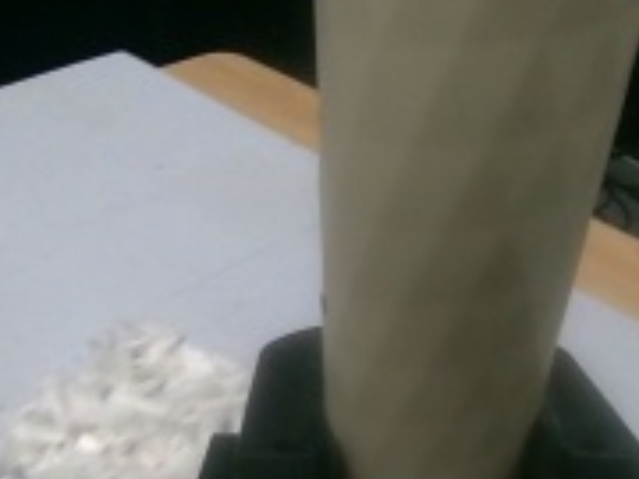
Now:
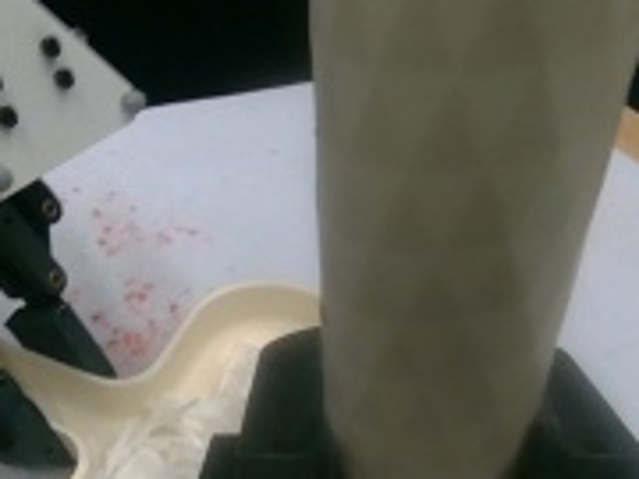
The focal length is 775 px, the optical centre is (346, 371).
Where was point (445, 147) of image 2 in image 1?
moved
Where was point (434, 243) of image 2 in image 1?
moved
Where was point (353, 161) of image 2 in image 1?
moved
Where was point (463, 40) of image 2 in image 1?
moved
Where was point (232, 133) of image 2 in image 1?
out of view
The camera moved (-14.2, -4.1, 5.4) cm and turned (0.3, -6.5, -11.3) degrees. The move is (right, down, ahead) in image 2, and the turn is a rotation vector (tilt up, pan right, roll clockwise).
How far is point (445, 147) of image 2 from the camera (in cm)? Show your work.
In image 1: it moved, so can't triangulate
Estimated depth ≈ 5.6 cm
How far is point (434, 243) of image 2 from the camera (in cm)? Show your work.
In image 1: it moved, so can't triangulate
Estimated depth ≈ 6.2 cm
